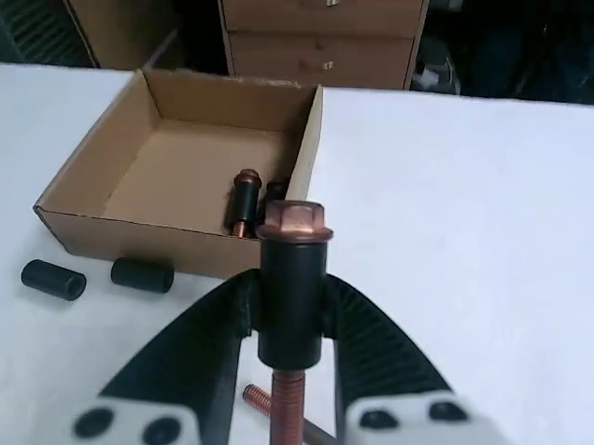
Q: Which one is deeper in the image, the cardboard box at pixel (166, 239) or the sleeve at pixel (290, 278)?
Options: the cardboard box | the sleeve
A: the cardboard box
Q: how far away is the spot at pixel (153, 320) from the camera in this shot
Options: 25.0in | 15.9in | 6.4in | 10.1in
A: 10.1in
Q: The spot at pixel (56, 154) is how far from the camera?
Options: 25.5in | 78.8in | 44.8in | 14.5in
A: 14.5in
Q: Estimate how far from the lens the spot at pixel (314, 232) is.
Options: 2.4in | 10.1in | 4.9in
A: 4.9in
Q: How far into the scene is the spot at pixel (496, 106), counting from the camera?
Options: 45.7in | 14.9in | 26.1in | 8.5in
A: 14.9in
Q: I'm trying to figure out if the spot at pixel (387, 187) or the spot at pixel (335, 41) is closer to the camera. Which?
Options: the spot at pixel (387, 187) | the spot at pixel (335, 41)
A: the spot at pixel (387, 187)
